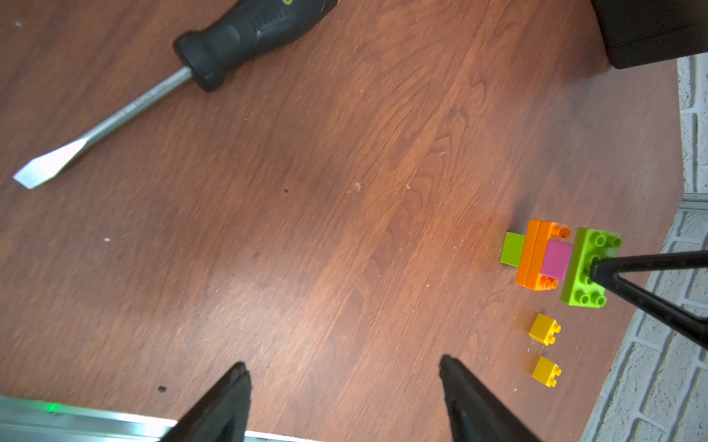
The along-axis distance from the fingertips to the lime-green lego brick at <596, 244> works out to 0.13 m.
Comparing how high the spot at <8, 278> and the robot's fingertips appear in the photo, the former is higher.
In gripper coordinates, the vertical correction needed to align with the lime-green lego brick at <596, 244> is 0.03 m down.
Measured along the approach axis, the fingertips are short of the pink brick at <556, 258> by 0.14 m.
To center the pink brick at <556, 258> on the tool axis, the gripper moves 0.20 m right and 0.04 m down.
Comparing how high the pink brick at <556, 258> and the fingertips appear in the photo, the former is higher.
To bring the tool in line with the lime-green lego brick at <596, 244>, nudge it right.
